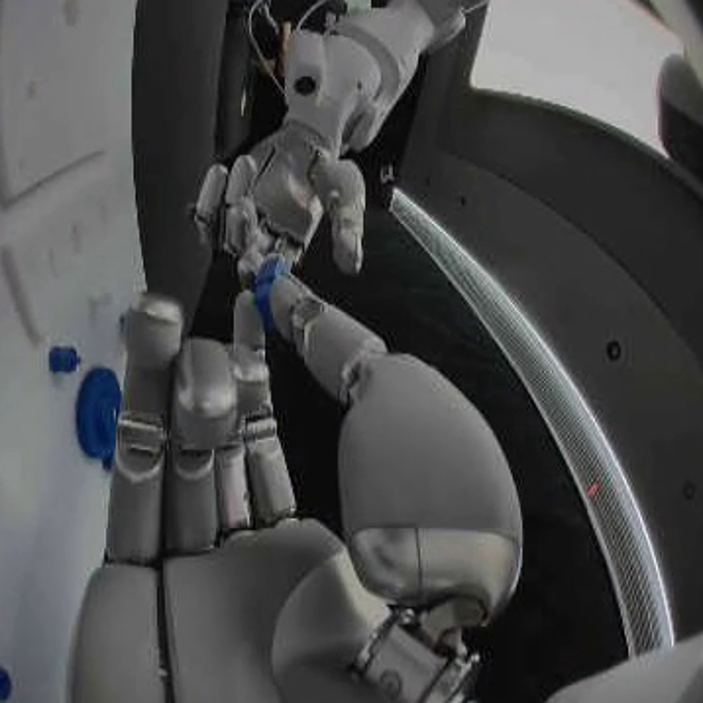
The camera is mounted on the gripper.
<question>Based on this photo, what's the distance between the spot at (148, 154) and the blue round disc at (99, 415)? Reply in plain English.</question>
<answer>About 0.8 feet apart.</answer>
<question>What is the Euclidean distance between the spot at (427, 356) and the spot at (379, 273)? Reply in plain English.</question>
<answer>About 2.1 feet, straight-line.</answer>
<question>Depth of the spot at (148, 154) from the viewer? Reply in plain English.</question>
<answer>That's 0.7 feet.</answer>
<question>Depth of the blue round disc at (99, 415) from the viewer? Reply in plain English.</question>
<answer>I'd say 0.4 feet.</answer>
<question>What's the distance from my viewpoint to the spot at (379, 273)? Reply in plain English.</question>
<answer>Approximately 5.7 feet.</answer>
